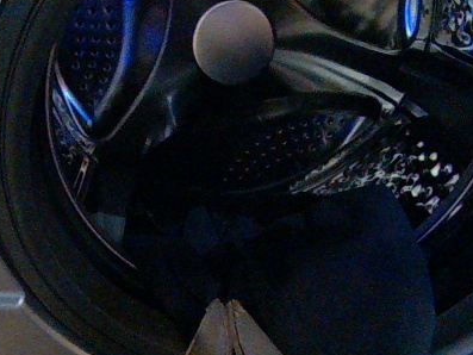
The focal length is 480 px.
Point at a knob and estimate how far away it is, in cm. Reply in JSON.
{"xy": [232, 42], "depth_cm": 63.4}
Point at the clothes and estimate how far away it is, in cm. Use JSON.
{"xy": [340, 293], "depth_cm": 32.4}
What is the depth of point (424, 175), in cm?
59.1
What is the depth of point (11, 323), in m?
0.30
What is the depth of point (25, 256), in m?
0.28
